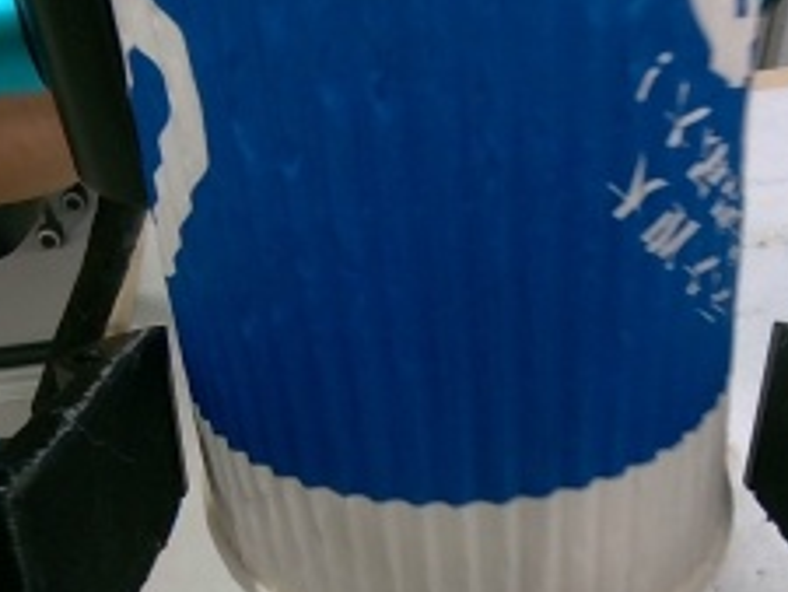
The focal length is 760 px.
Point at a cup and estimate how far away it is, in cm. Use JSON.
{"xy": [446, 159], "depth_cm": 6.7}
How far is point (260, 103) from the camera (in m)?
0.068
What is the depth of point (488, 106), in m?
0.065
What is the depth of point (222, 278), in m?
0.079
